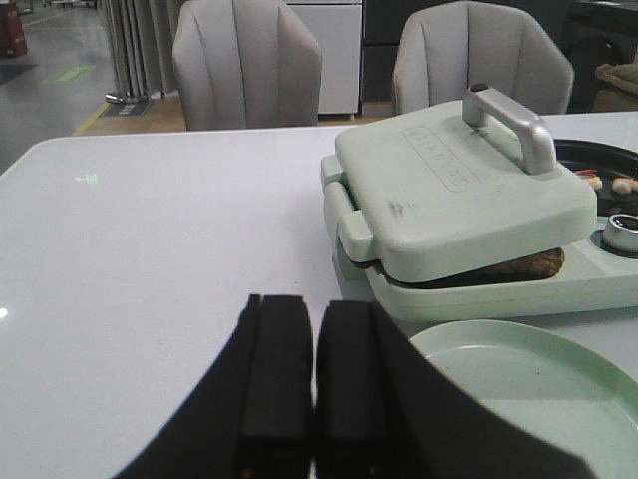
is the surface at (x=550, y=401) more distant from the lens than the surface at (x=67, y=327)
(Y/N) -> N.
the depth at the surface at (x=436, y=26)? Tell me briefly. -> Close to 133.3 centimetres.
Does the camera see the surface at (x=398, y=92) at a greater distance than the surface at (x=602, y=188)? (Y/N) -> Y.
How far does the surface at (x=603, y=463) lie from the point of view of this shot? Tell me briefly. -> Approximately 30.0 centimetres.
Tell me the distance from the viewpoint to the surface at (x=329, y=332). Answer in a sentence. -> It's about 10.2 centimetres away.
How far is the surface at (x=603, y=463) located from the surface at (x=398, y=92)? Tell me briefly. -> About 107.8 centimetres, straight-line.
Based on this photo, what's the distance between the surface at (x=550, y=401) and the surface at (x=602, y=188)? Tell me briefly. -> ~28.7 centimetres
